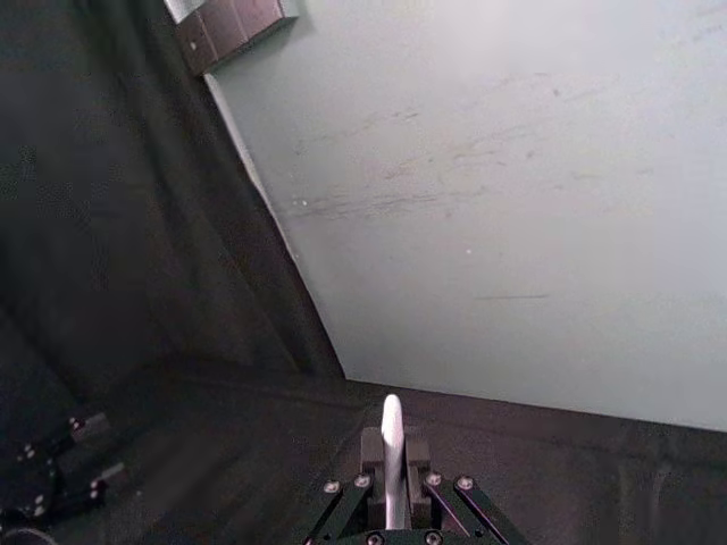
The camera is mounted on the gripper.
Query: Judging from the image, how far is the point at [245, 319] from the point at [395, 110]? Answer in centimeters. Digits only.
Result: 57.2
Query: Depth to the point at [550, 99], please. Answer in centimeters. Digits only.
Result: 58.4
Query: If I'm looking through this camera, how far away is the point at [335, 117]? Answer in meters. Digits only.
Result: 0.777
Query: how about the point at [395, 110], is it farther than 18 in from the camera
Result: Yes
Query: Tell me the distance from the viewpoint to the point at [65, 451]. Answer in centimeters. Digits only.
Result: 46.0
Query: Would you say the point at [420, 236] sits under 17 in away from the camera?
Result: No
